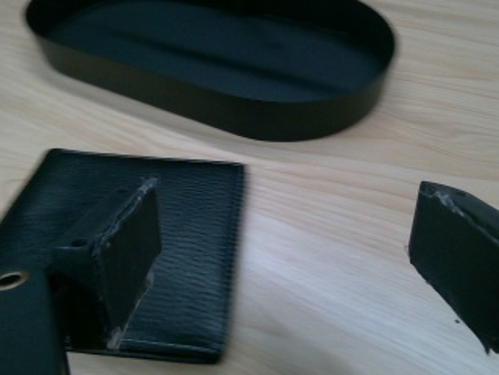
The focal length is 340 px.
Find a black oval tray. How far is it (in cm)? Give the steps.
Pixel: (267, 67)
Edge pixels: (58, 70), (385, 70)
Size in the image = 385 - 58 = 327 px
Actual size: about 24.3 cm
Distance from the camera = focal length * actual size / size in the image = 340 * 24.3 / 327 = 25.3 cm
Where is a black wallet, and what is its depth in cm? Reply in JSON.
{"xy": [178, 324], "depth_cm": 13.8}
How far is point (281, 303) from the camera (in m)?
0.146
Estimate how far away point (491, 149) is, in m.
0.204
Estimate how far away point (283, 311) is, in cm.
14.4
